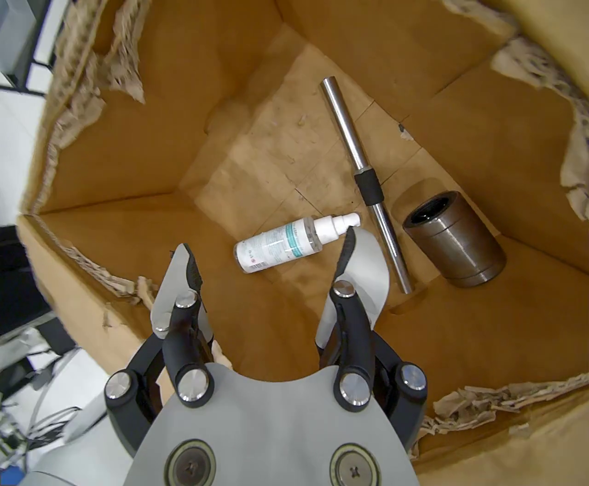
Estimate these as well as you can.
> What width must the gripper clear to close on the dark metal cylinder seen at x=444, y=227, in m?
About 0.052 m
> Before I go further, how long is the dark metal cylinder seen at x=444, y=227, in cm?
About 8.6 cm
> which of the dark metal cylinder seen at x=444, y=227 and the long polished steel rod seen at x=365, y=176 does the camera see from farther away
The long polished steel rod
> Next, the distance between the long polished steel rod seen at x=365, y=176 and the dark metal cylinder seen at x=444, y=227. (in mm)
About 80 mm
